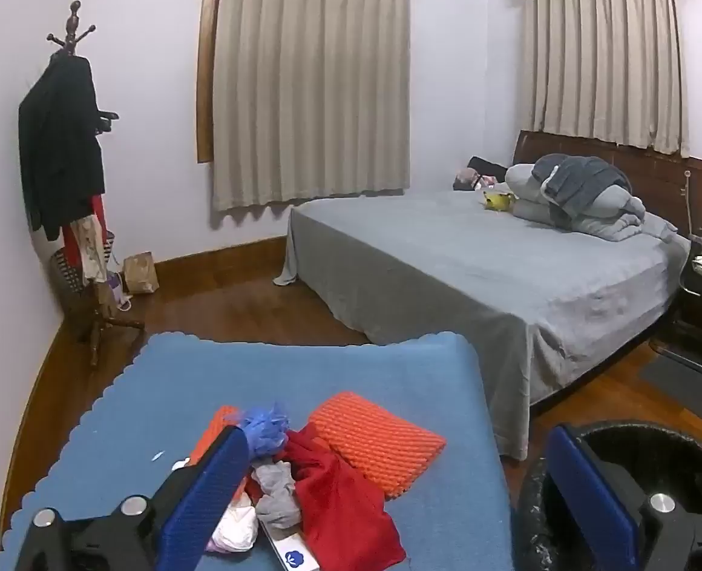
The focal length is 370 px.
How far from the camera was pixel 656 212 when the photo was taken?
1.841 m

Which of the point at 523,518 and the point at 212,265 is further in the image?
the point at 212,265

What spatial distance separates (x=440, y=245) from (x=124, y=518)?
133.3 cm

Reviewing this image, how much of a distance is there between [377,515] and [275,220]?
256.2 centimetres

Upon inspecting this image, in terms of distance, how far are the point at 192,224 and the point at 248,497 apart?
2422 millimetres

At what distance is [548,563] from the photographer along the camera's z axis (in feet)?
0.713

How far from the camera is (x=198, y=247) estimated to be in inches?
97.48

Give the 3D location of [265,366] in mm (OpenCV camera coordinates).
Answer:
(-138, 127, 574)

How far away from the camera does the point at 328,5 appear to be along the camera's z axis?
214.3 cm

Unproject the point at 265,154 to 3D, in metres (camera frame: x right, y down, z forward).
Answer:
(-0.606, -0.906, 2.414)

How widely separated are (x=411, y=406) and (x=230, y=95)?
93.43 inches

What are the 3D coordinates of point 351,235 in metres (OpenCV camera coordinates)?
(-0.001, -0.214, 1.593)

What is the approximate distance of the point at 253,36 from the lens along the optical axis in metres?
2.036

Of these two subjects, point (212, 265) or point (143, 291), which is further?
point (212, 265)

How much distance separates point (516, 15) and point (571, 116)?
121.2 centimetres

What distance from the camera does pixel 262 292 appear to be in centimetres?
221.2

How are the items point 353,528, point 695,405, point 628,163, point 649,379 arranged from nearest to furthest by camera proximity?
point 353,528
point 695,405
point 649,379
point 628,163

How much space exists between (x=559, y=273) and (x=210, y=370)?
1037mm

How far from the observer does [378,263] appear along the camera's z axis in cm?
140.7

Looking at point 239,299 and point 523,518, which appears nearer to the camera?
point 523,518

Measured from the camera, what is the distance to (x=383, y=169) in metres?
2.859

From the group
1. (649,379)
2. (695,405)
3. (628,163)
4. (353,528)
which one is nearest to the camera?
(353,528)

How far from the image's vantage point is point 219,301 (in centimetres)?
212.0
